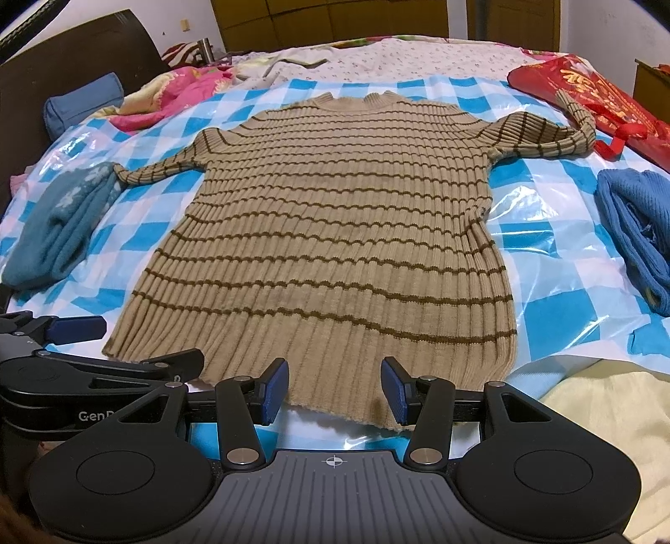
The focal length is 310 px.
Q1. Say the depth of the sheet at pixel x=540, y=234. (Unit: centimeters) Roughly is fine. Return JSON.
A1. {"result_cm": 26}

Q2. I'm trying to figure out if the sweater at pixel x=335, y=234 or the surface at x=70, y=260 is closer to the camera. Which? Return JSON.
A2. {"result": "sweater at pixel x=335, y=234"}

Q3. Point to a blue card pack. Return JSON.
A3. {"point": null}

